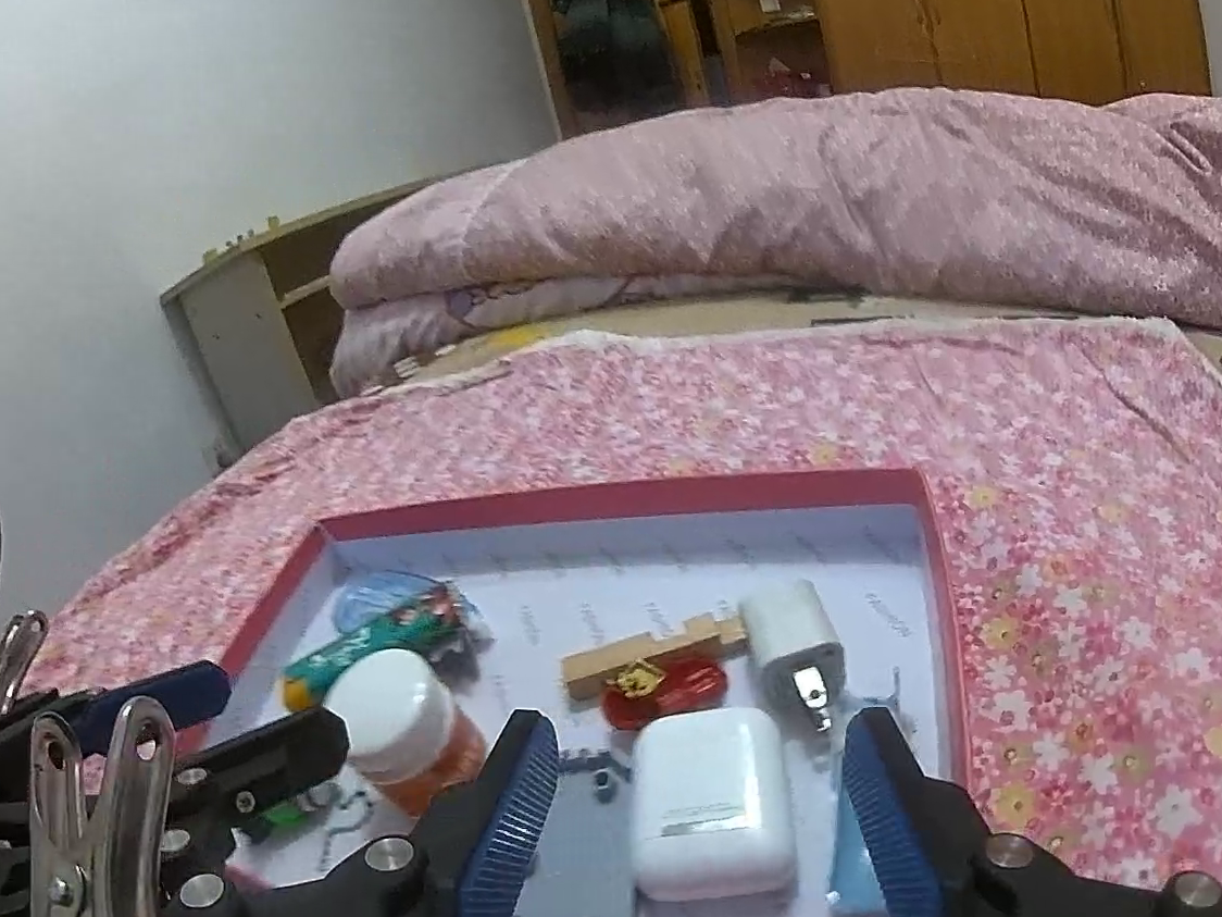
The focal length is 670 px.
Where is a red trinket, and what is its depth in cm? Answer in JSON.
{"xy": [666, 692], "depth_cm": 20.6}
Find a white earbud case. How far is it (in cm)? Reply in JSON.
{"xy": [710, 817], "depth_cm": 15.9}
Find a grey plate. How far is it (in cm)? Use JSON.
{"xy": [580, 871], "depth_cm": 17.3}
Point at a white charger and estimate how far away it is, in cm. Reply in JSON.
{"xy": [797, 654], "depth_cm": 18.7}
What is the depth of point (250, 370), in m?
1.270
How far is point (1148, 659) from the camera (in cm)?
17.0
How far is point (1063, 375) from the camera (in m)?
0.360
